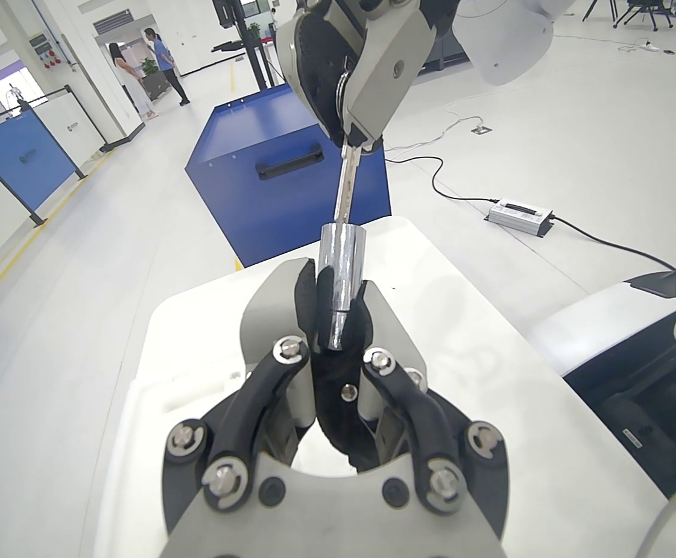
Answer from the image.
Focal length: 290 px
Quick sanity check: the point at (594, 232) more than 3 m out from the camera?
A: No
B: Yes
A: No
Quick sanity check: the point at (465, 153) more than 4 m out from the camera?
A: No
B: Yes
A: No
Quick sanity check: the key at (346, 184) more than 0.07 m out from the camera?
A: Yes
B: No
A: Yes
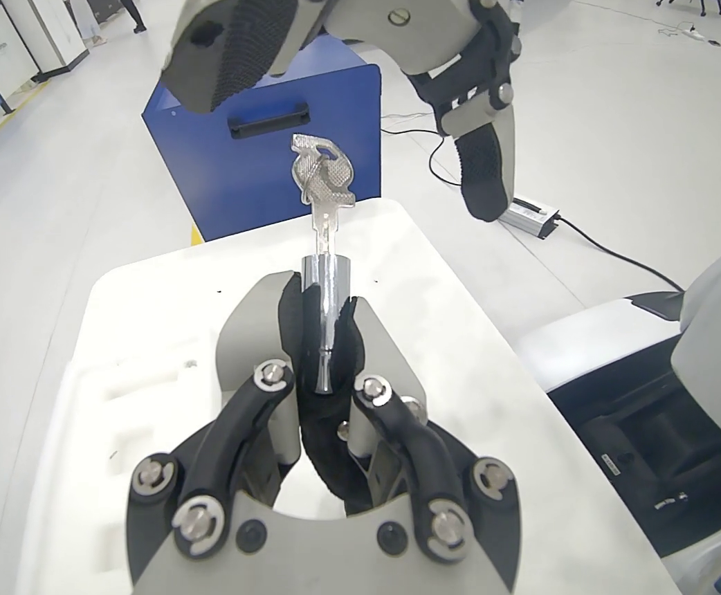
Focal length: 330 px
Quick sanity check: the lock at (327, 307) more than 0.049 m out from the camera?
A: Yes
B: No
A: Yes
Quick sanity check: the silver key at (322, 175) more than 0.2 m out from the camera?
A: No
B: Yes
A: No
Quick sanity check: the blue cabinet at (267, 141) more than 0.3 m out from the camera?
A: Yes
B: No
A: Yes
